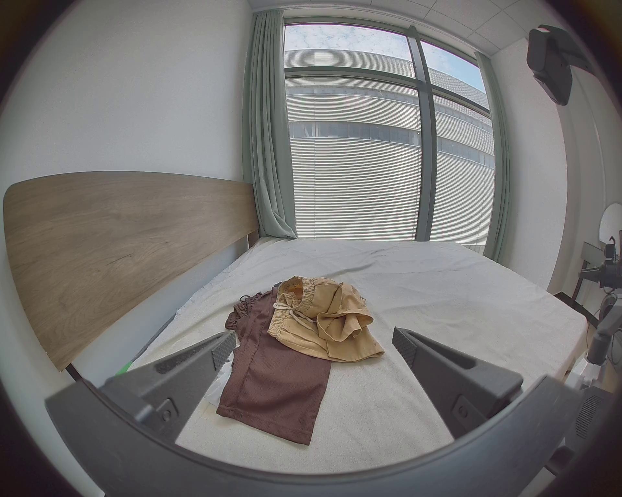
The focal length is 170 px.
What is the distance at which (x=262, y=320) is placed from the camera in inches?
15.82

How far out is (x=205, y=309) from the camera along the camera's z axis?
19.90 inches

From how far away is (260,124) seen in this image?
113.7 centimetres

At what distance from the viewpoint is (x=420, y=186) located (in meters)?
1.45

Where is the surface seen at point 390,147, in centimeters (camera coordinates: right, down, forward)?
(75.6, -96.9, 135.3)

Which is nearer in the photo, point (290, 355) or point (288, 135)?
point (290, 355)

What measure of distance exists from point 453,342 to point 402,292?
0.980 ft

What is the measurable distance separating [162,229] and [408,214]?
73.95 inches

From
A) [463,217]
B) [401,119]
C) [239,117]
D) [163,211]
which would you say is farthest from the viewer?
[463,217]

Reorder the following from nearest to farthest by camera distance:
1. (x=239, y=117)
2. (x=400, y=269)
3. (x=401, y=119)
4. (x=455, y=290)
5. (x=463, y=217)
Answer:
(x=455, y=290) → (x=400, y=269) → (x=239, y=117) → (x=401, y=119) → (x=463, y=217)

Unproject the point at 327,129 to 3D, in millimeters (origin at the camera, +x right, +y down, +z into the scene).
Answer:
(151, -1069, 1310)

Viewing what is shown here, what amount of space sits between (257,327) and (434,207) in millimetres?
1800

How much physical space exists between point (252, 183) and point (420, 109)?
1.84m

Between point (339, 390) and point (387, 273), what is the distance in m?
0.64

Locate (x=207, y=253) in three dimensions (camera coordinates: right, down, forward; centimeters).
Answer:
(-50.0, 2.0, 74.1)

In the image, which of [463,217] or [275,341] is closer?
[275,341]

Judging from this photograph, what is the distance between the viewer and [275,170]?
1.27m

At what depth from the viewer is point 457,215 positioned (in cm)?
140.7

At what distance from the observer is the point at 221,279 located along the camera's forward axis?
76.0cm

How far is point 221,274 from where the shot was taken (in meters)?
0.80

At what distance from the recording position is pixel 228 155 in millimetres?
975

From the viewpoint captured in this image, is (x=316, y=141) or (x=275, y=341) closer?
(x=275, y=341)

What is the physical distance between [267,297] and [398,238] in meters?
1.53
